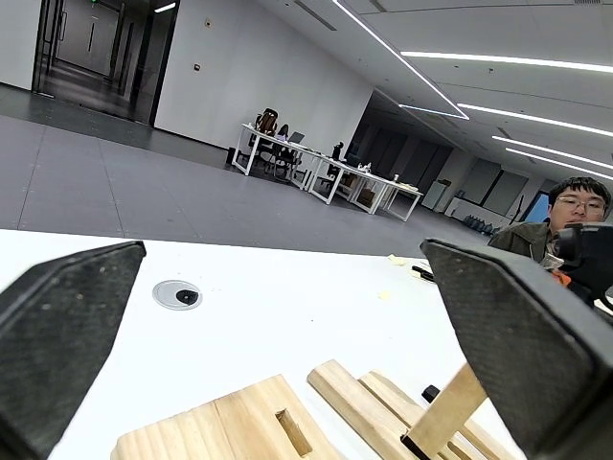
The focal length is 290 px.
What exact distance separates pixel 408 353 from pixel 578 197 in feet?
3.354

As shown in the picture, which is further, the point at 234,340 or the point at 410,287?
the point at 410,287

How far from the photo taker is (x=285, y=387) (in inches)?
10.57

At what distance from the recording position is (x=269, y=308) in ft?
1.363

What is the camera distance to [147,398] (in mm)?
231

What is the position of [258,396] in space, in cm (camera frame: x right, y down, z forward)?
(-4.0, 13.5, 25.1)

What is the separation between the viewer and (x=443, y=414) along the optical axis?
251 millimetres

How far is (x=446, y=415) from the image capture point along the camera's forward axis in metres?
0.250

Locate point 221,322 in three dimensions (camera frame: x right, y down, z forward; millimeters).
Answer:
(-99, 98, 348)

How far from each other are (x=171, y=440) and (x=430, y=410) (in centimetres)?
21.0

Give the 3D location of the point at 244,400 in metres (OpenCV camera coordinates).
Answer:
(-0.049, 0.133, 0.243)

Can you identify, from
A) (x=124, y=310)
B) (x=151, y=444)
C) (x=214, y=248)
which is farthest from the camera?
(x=214, y=248)

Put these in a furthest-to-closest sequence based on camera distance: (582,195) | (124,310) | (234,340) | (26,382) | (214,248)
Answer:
(582,195) → (214,248) → (234,340) → (124,310) → (26,382)

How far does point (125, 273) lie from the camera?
3.35 inches

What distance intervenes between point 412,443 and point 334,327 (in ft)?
0.628

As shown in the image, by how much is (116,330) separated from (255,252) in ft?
1.595

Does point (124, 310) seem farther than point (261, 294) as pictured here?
No

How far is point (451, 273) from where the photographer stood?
0.079 m

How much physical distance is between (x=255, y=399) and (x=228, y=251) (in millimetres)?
315

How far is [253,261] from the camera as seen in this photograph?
1.726 ft

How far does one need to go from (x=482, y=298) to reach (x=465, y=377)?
221mm

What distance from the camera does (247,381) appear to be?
0.281m
